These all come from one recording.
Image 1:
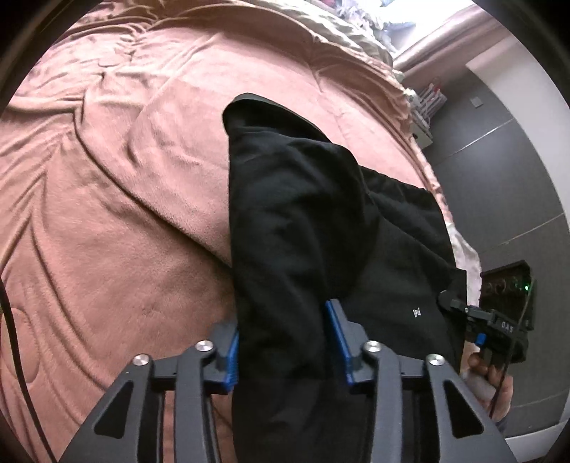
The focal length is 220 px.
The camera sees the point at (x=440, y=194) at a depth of 55.9cm.
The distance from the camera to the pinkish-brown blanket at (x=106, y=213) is 11.6cm.
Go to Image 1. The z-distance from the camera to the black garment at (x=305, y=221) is 11.6cm.
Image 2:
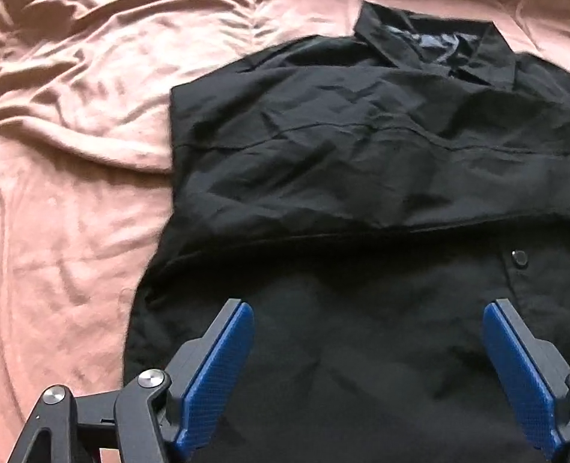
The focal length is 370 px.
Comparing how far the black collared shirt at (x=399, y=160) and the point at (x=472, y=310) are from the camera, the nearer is the point at (x=472, y=310).
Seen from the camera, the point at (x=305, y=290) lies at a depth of 21.6cm.
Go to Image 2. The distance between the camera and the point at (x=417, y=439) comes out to 17.0cm.
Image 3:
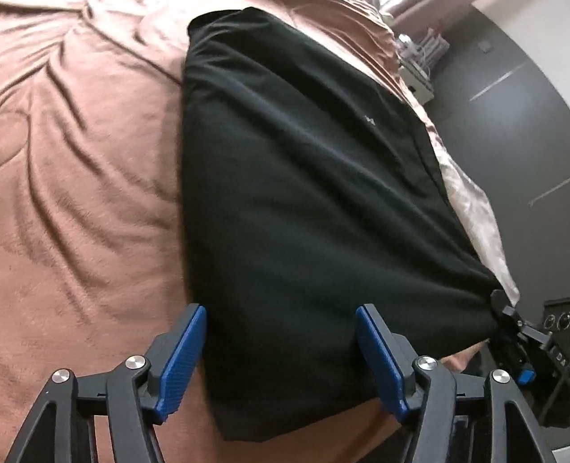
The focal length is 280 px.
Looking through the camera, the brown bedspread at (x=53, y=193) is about 11.9cm away.
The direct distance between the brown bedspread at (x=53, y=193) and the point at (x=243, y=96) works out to 13.0cm.
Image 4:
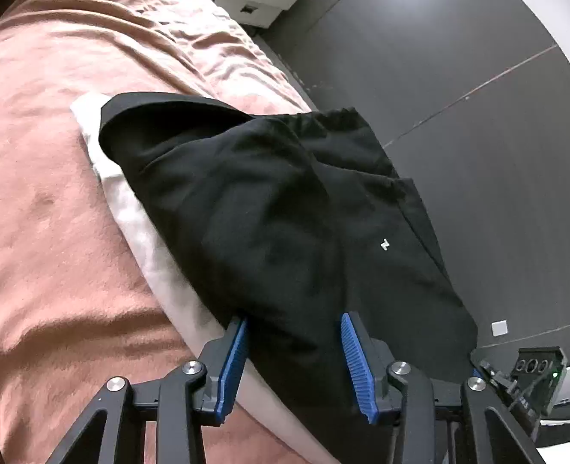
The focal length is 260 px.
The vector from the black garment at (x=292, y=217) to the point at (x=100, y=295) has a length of 13.2cm.
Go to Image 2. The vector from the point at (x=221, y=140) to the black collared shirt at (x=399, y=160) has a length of 13.0cm.
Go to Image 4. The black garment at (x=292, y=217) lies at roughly 12.5cm from the camera.
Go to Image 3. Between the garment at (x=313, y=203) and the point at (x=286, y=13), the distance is 58.8cm.
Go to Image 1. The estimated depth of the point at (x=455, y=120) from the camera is 104.1cm.
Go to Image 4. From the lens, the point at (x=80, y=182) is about 15.5cm away.
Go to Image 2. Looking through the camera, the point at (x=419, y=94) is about 28.4cm away.
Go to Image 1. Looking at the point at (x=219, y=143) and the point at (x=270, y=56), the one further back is the point at (x=270, y=56).
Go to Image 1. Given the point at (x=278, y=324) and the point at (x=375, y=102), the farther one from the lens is the point at (x=375, y=102).
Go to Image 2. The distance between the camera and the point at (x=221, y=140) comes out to 26.8cm.
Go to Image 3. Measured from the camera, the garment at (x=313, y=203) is 14.1cm away.
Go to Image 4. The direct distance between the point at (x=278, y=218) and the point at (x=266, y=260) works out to 2.1cm.
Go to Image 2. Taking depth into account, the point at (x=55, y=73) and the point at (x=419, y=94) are 41.5cm apart.
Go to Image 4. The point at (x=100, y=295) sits 13.7cm from the camera.
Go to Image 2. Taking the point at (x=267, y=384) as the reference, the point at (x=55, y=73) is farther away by 17.1cm.
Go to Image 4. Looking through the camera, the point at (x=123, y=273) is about 15.3cm away.
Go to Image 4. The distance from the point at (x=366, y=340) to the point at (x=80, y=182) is 21.3cm.
